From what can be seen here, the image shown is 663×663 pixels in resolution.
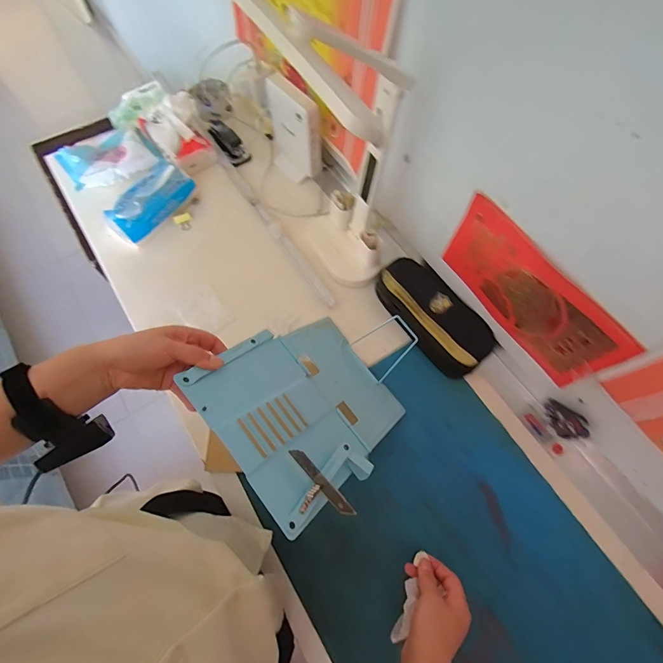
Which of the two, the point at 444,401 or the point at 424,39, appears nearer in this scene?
the point at 424,39

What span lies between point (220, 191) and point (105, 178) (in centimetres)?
21.9

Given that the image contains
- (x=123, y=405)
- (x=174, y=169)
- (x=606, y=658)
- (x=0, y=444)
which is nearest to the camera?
(x=0, y=444)

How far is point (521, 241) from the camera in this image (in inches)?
18.58

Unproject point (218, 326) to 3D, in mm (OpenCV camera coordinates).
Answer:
(-194, -9, 637)

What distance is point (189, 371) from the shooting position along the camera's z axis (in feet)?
1.32

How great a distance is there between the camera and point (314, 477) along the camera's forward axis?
39.4 centimetres

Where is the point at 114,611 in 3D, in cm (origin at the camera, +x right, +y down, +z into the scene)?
(-11.8, 15.2, 20.1)

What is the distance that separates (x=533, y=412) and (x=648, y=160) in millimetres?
409

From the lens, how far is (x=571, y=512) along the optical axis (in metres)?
0.55

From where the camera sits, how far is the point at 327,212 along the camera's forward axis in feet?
2.36

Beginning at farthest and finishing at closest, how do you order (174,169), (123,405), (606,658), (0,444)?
(123,405), (174,169), (606,658), (0,444)

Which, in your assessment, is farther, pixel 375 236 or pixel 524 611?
pixel 375 236

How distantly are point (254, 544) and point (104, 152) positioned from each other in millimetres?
767

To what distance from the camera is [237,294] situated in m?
0.66

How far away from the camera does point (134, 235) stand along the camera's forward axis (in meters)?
0.67

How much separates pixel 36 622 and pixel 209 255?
1.936 ft

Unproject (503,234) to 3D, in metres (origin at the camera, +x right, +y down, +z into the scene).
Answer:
(0.229, -0.130, 0.494)

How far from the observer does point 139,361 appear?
379 millimetres

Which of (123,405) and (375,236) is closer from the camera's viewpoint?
(375,236)

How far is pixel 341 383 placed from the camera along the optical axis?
21.85 inches

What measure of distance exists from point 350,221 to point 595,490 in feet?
2.07

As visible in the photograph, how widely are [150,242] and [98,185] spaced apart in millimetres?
164
